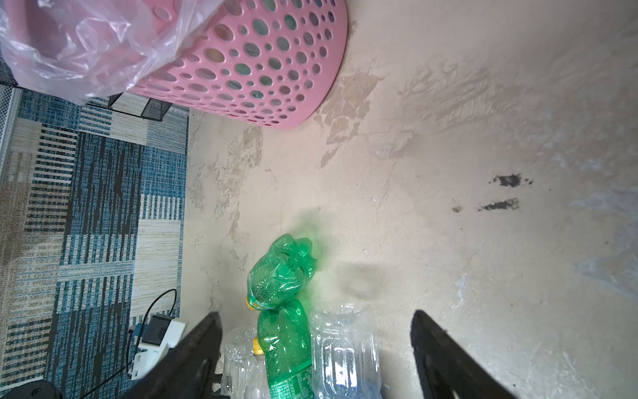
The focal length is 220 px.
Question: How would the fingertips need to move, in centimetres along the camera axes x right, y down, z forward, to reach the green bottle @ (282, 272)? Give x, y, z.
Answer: (-3.4, 2.4, 14.4)

